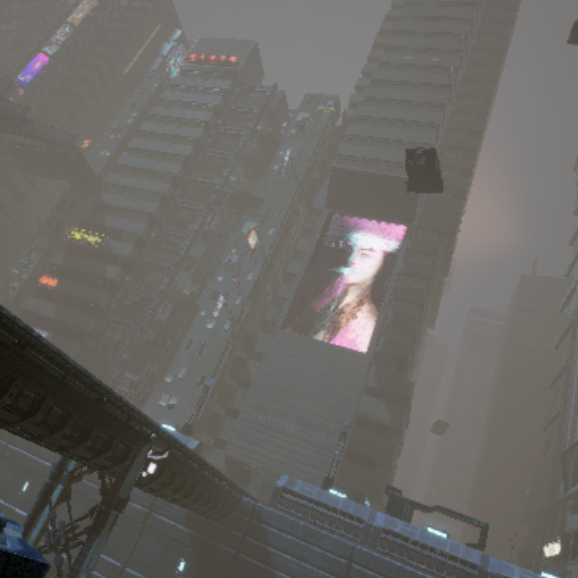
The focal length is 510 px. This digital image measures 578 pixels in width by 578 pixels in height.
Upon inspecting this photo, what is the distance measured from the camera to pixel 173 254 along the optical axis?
5731 centimetres

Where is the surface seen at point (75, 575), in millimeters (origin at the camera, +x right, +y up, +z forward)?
(-7274, -9672, 16737)

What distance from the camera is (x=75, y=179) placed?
6011cm

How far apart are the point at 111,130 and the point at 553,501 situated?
223 feet

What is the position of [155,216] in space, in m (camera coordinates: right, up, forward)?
(-15.33, 8.35, 56.70)

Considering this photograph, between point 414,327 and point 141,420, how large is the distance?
35919 mm

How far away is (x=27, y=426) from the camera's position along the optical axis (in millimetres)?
12987

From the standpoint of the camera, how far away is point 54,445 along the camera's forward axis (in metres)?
14.7

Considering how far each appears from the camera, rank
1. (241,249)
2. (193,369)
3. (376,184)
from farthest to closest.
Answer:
(241,249), (376,184), (193,369)

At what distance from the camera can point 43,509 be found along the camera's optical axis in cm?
1828

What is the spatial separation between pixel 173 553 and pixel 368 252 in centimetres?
4861

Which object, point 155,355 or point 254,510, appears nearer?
point 254,510

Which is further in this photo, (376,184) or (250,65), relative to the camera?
(250,65)

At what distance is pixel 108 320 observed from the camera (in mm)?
51049

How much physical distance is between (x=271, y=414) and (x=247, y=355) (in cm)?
1012

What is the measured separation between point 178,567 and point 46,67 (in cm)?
7397

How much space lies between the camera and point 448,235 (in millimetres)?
56079

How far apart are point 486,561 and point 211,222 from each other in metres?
42.4

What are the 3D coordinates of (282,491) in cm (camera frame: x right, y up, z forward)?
(-50, -1210, 3046)

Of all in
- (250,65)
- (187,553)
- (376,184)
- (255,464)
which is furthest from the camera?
(250,65)

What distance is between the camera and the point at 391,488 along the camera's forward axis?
1265 inches

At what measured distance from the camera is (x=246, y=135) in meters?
61.9
